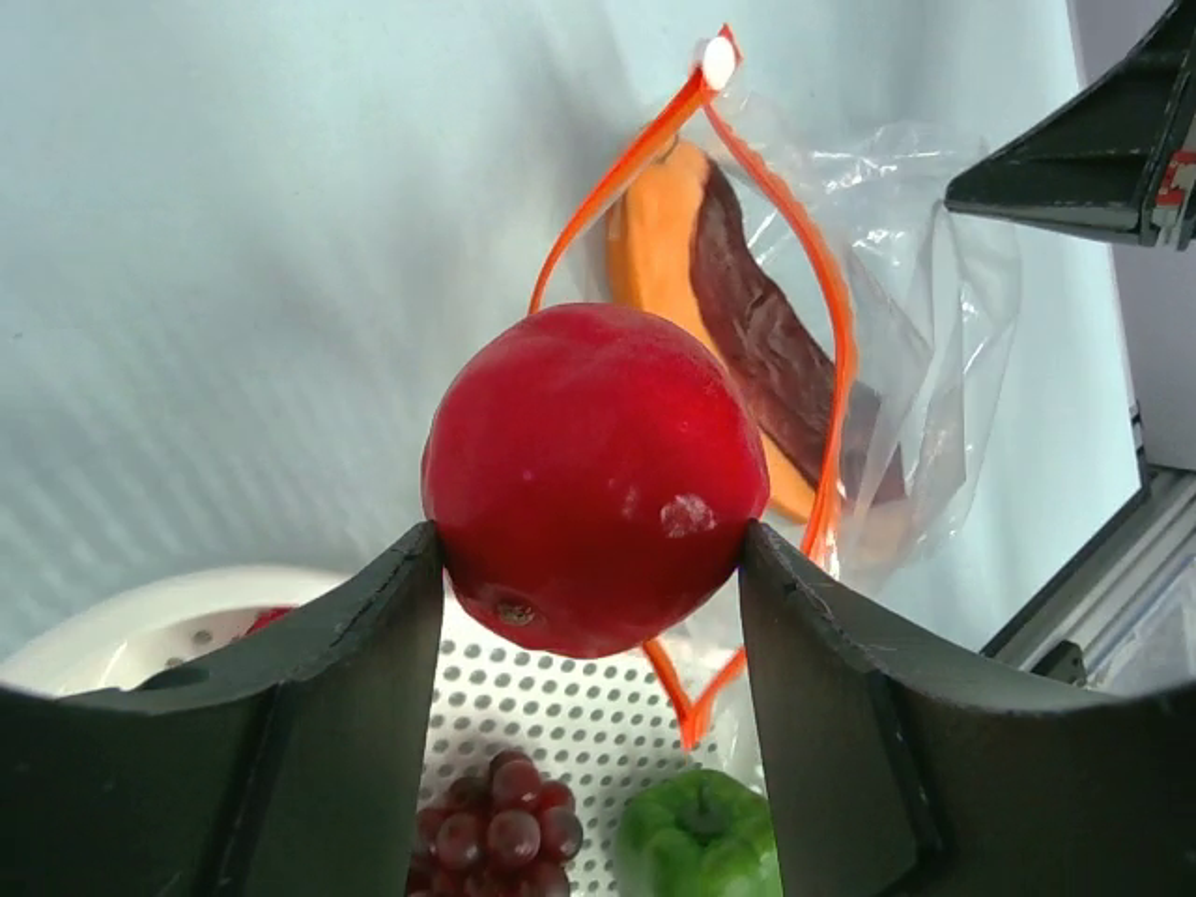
i want the green pepper at pixel (696, 836) where the red fruit at pixel (595, 475) is. how far left/right, up/down and forward/back in camera terms? Measure in centimeters. Round it.
4 to the left, 17 up, 20 back
If the fingers spread to 9 cm, is the red fruit at pixel (595, 475) too wide for them?
No
